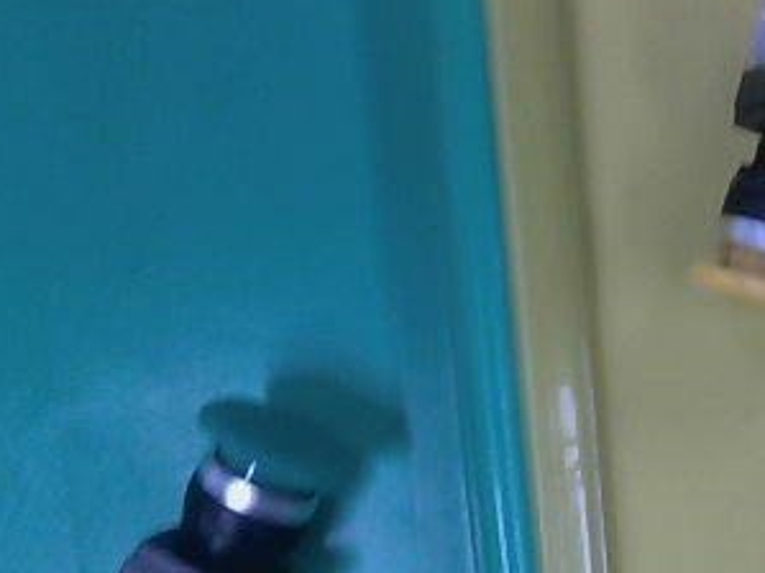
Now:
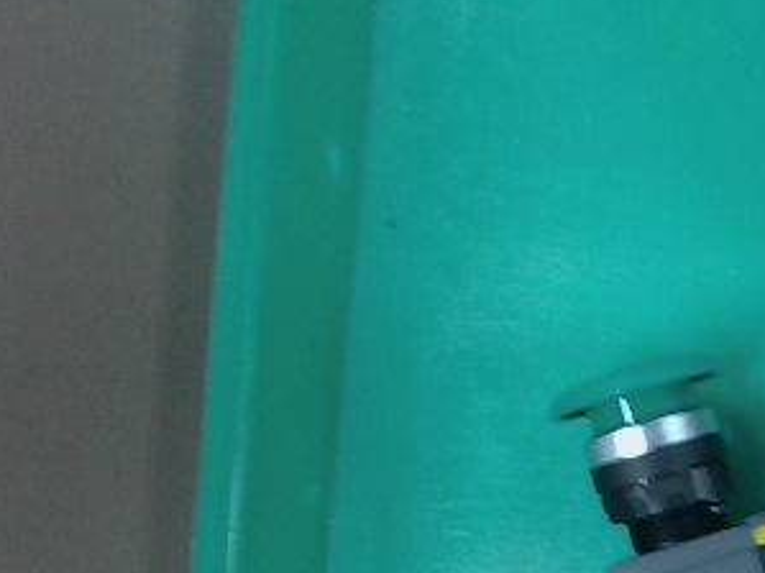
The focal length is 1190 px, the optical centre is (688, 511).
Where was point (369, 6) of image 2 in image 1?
out of view
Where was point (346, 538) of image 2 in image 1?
out of view
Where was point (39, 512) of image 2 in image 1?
out of view
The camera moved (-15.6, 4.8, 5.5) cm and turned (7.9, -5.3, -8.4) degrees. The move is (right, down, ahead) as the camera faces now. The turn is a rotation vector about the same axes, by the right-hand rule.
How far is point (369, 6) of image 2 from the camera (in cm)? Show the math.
Match in image 1: out of view, so can't triangulate
Depth by eye ≈ 27.8 cm
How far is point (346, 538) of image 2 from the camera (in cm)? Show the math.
Match in image 1: out of view, so can't triangulate
Depth by eye ≈ 28.0 cm
